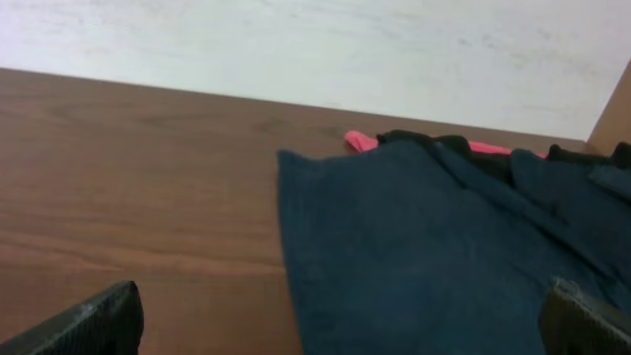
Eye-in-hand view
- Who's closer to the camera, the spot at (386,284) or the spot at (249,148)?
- the spot at (386,284)
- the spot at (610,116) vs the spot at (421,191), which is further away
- the spot at (610,116)
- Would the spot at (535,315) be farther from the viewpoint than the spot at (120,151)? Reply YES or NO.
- NO
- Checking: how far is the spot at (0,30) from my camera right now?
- about 53.9 cm
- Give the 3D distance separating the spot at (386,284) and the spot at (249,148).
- about 24.3 cm
